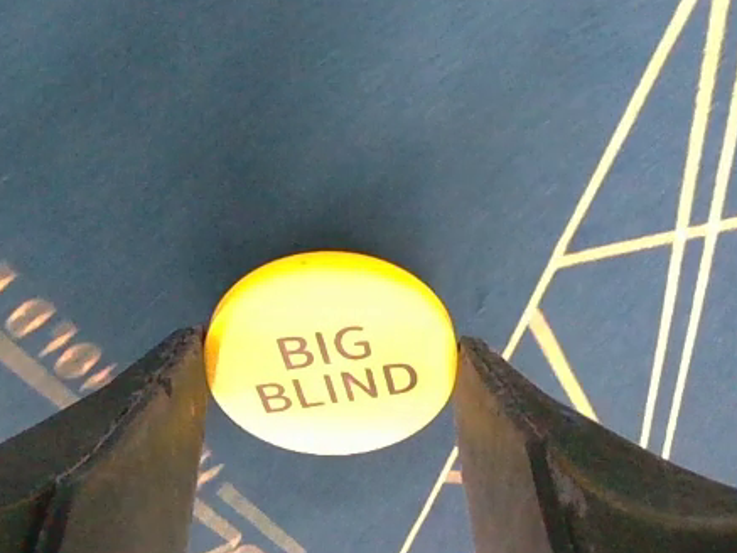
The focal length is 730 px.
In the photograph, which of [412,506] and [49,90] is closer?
[49,90]

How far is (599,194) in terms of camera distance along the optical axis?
15.2cm

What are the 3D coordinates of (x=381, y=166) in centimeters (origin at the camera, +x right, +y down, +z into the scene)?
(0.2, -2.1, 14.0)

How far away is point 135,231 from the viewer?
14.2 centimetres

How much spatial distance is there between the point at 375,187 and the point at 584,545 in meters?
0.086

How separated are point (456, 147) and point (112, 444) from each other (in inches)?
3.32

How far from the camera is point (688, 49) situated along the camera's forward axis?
0.135 metres

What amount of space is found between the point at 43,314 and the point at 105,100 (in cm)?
5.2

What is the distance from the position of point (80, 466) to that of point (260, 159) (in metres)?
0.072

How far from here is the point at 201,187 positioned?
5.43 inches

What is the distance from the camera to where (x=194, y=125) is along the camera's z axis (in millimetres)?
130

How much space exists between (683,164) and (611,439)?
7.9cm

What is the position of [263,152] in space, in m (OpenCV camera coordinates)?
(-0.020, -0.023, 0.135)

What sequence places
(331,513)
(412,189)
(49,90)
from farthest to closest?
(331,513) → (412,189) → (49,90)

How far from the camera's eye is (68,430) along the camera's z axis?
0.299 feet

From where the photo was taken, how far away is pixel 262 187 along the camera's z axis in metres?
0.140

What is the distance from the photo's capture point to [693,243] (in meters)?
0.163

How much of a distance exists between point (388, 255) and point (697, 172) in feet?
0.216

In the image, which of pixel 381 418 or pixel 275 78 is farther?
pixel 381 418

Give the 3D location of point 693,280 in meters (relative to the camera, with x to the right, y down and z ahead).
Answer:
(0.075, 0.001, 0.170)

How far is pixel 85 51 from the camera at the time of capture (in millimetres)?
119

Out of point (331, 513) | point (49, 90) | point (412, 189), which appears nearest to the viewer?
point (49, 90)
